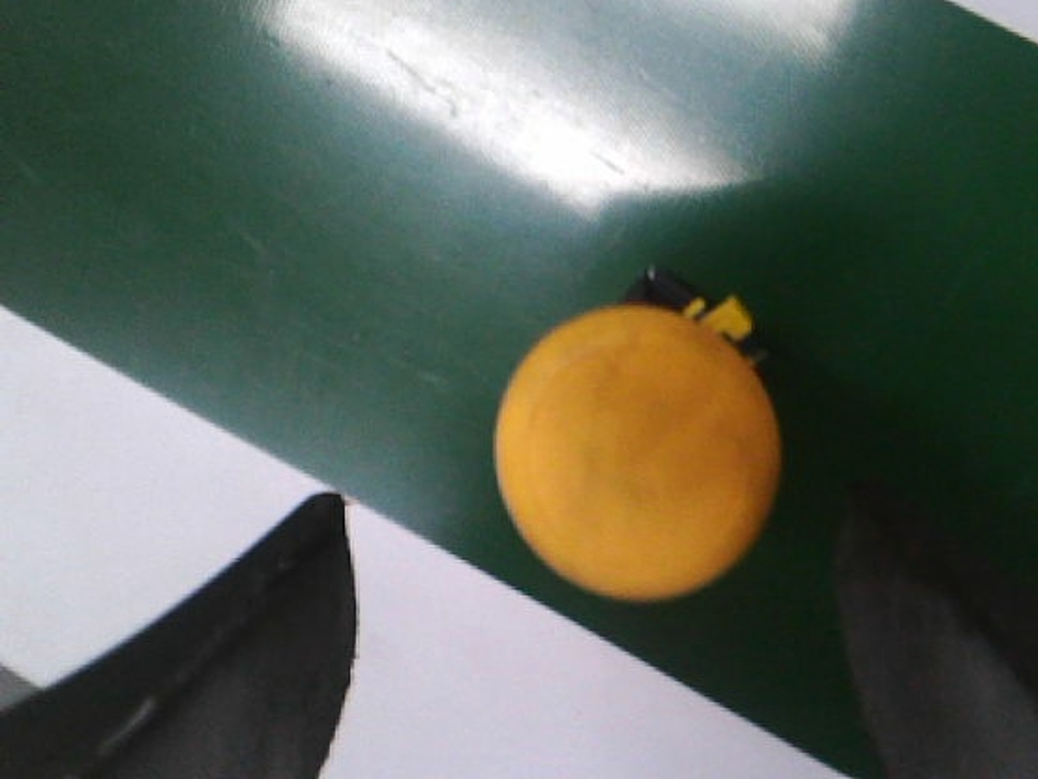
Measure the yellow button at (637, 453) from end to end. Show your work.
True size ≈ 4.1 cm
Opposite edges: (533, 349), (739, 555)
Size in pixels = √((739 - 533)² + (555 - 349)²) = 291 px
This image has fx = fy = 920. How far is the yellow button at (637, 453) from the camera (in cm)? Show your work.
Distance from the camera = focal length · true size / size in pixels = 920 · 4.1 / 291 = 13.0 cm
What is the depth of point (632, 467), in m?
0.123
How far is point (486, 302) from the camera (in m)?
0.196
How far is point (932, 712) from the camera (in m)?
0.090
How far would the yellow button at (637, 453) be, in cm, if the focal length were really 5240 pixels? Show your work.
Distance from the camera = focal length · true size / size in pixels = 5240 · 4.1 / 291 = 73.8 cm
